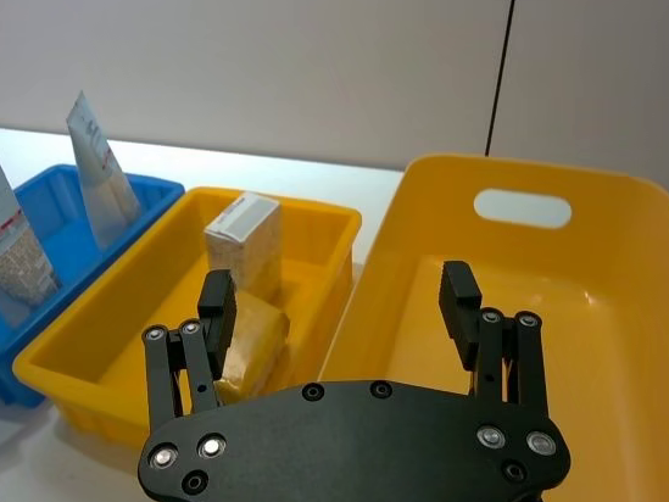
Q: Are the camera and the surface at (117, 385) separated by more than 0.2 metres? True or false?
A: true
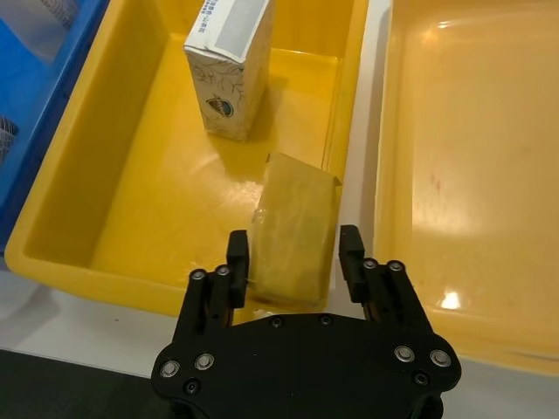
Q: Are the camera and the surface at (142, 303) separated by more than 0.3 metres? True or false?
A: false
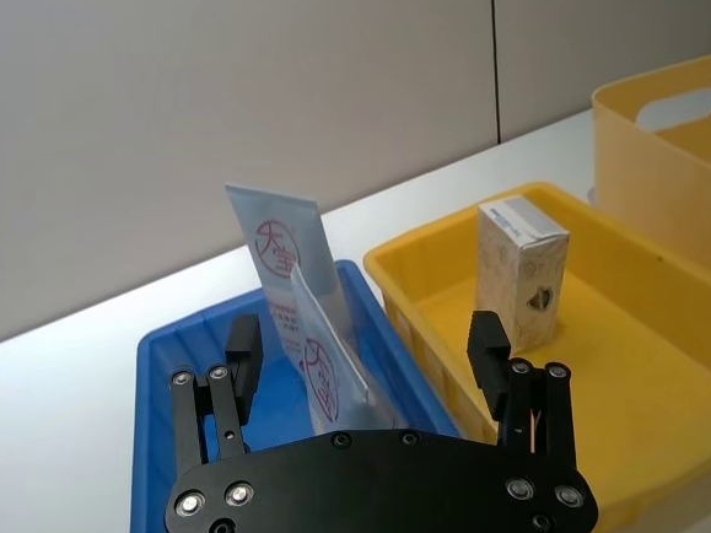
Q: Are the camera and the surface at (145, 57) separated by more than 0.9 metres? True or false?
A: false
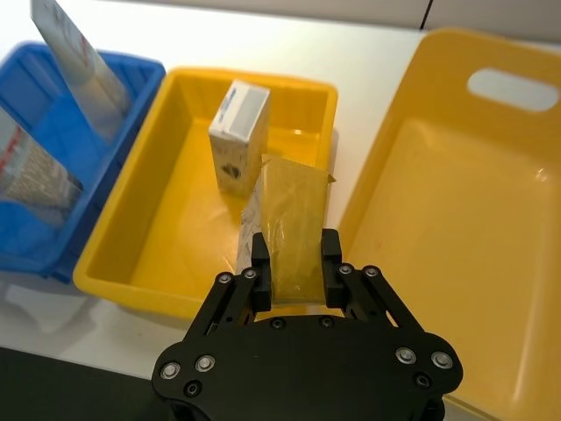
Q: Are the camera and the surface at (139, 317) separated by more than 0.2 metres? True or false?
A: true
